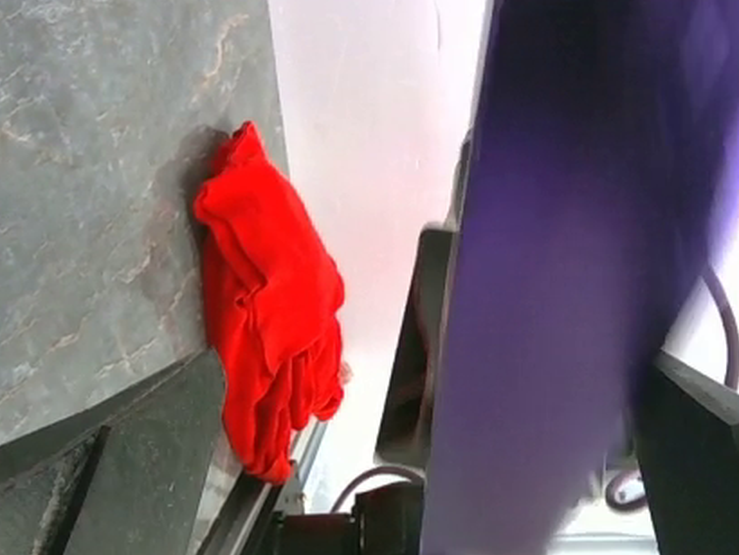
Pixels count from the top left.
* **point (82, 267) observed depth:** 0.330 metres.
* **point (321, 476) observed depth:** 0.795 metres.
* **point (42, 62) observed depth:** 0.311 metres.
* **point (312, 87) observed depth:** 0.745 metres.
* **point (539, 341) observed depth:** 0.124 metres.
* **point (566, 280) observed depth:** 0.117 metres.
